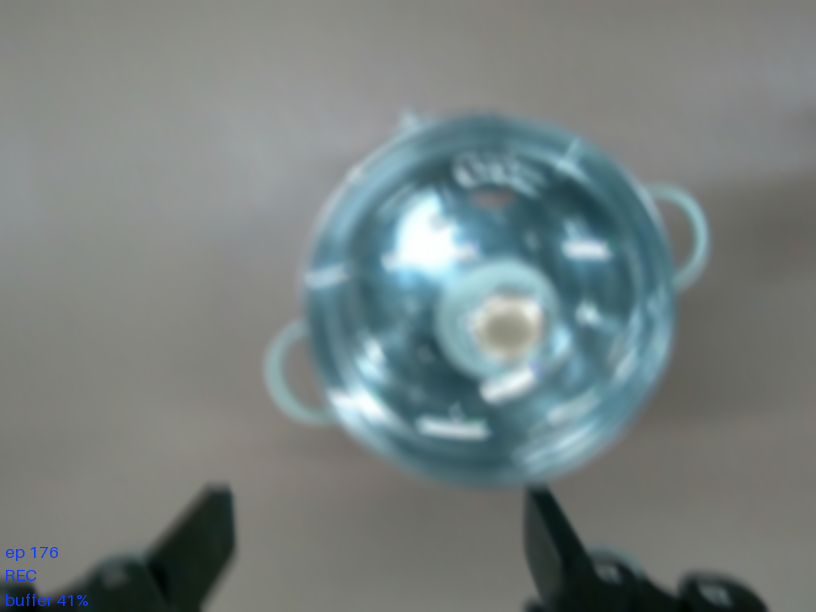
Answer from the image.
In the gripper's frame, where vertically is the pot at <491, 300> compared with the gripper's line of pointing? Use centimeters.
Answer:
5.9 up
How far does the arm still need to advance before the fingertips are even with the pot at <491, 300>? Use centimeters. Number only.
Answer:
10.8
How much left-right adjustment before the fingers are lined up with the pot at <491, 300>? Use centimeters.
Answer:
5.3 to the right
